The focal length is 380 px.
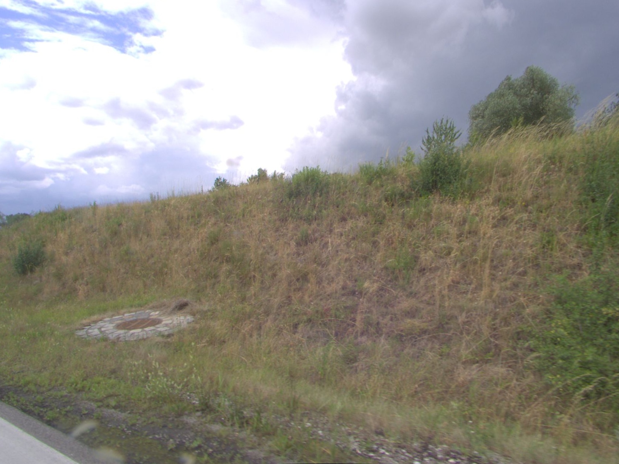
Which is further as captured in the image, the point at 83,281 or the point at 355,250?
the point at 83,281

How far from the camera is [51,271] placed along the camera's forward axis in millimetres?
13627

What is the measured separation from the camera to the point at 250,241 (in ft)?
33.5

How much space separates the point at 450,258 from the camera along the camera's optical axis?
22.6ft

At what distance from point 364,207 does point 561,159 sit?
4.51 meters

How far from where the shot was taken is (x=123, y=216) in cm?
1669

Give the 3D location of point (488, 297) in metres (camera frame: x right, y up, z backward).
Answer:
(2.80, -0.99, -5.80)

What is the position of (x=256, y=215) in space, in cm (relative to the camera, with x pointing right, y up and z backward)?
(-161, 47, -1162)

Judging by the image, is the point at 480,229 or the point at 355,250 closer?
the point at 480,229

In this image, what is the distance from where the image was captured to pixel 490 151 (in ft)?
33.7

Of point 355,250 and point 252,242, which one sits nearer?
point 355,250

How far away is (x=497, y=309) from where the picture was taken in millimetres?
5640

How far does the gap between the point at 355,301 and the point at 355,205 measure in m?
3.21

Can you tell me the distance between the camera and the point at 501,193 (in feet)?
26.0

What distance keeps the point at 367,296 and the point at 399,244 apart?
1.21 metres

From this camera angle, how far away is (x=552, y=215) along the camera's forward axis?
6900mm

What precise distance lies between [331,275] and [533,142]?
5910 mm

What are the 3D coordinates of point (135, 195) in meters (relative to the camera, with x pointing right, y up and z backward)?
(-7.79, 1.55, -17.39)

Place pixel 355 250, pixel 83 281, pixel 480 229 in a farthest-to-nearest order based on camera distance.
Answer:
pixel 83 281 → pixel 355 250 → pixel 480 229

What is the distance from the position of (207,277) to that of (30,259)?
993 centimetres

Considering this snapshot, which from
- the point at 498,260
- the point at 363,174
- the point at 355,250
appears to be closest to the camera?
the point at 498,260

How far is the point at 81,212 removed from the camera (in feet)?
69.0

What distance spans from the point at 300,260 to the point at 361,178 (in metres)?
3.61
